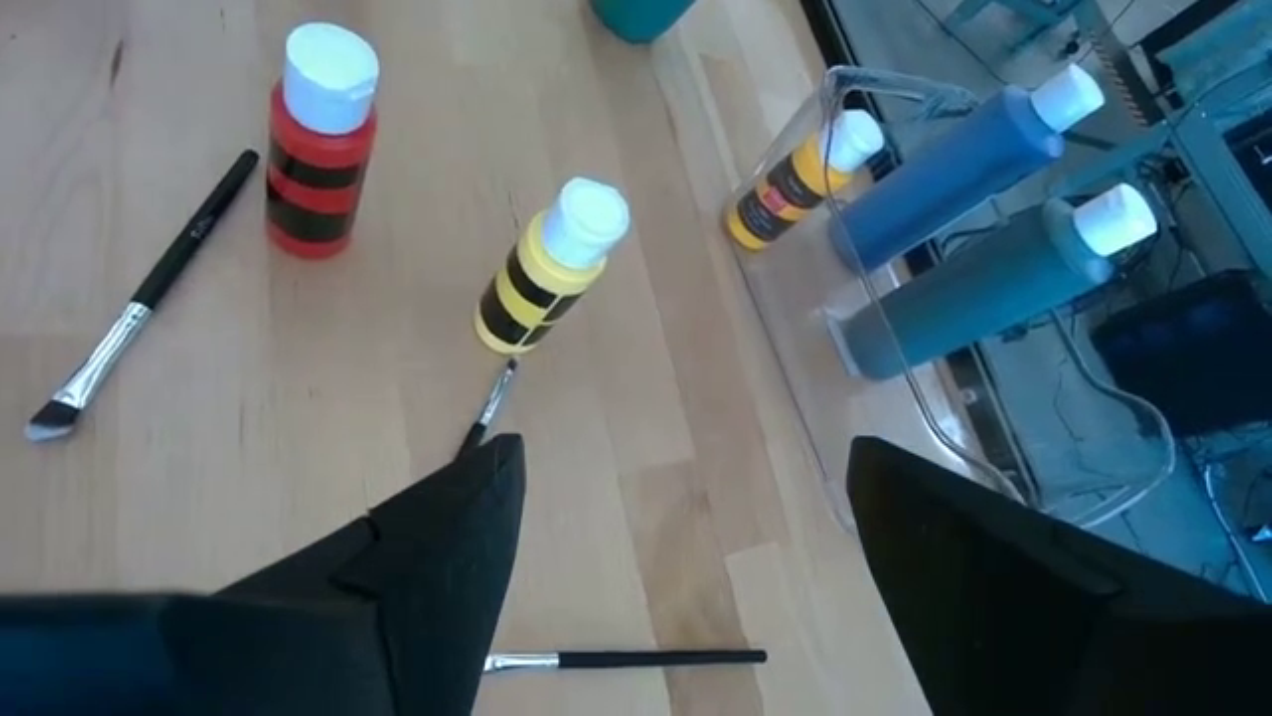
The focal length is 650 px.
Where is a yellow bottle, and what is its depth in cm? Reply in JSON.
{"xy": [788, 191], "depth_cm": 36.4}
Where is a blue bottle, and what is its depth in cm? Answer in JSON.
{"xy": [1004, 142], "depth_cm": 35.2}
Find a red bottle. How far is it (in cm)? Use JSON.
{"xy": [324, 90], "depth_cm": 19.8}
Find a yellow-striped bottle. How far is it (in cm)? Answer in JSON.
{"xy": [553, 265], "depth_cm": 24.0}
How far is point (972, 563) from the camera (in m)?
0.07
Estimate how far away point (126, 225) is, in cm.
24.4
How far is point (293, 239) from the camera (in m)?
0.26
